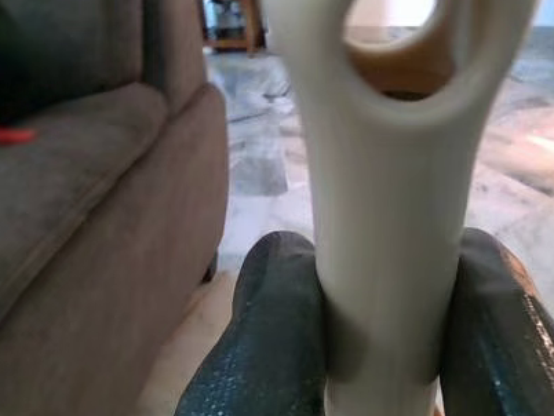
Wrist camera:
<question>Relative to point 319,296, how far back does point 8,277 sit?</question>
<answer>~50.0 cm</answer>
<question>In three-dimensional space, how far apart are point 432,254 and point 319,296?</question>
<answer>~1.7 cm</answer>
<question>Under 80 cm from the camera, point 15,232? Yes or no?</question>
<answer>Yes</answer>
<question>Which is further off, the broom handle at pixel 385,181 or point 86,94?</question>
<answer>Point 86,94</answer>
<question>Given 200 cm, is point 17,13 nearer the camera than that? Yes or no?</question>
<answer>Yes</answer>
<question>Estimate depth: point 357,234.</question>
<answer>~7.1 cm</answer>
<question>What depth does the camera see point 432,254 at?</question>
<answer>~7.2 cm</answer>
